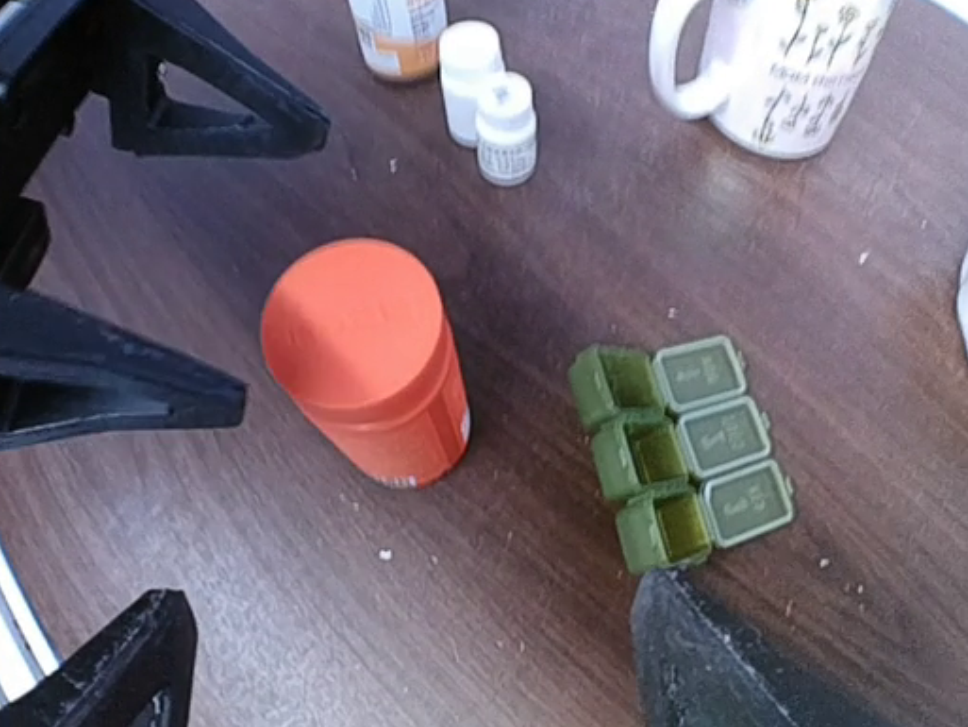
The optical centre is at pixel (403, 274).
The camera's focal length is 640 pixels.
(1) What translation, in inches, carries the fingertip point onto the white bottle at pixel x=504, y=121? Express it along the camera axes: x forward, y left, z up.
Solution: (7.6, -1.7, 4.9)
